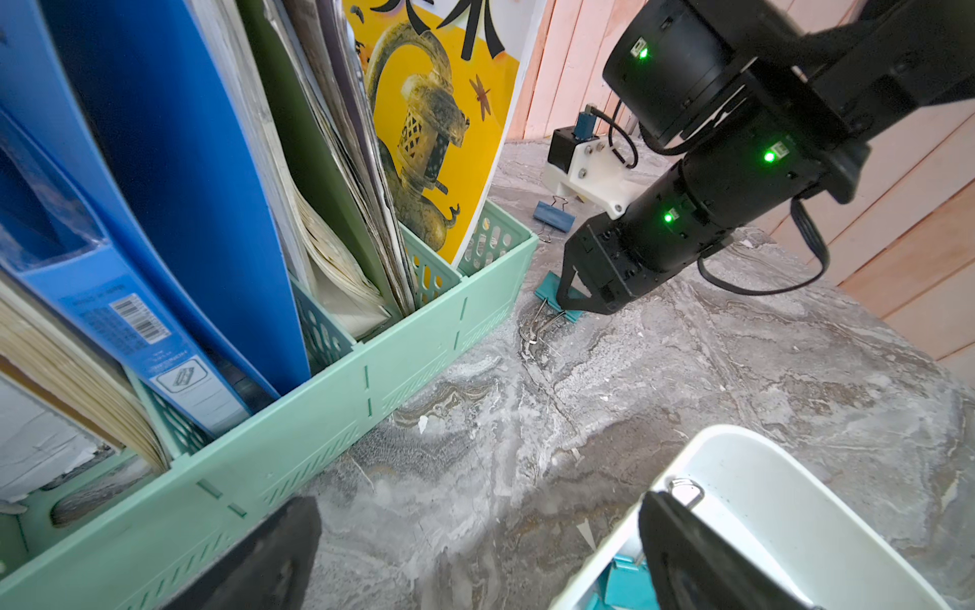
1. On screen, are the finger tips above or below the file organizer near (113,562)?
In the frame, the finger tips are above the file organizer near (113,562).
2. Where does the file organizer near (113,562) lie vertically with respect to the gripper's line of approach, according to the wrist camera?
A correction of 49 millimetres down.
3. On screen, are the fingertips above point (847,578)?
Yes.
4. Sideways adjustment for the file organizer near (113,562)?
Something like 138 millimetres to the left.
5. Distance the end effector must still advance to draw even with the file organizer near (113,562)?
12 millimetres.
